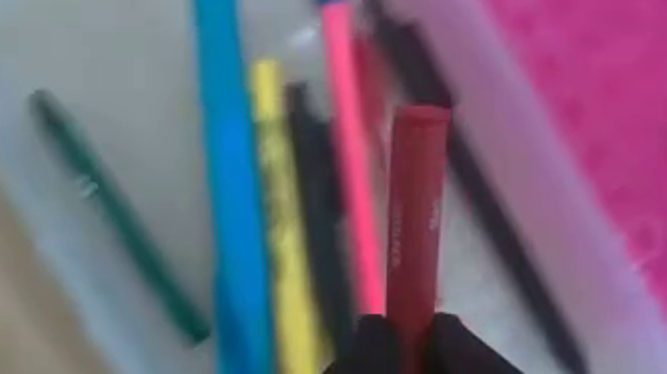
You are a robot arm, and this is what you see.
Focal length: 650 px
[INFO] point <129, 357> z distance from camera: 198 mm
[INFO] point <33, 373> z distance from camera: 194 mm
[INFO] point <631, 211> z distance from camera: 223 mm
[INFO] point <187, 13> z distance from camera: 202 mm
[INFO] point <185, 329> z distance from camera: 194 mm
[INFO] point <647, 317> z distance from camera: 187 mm
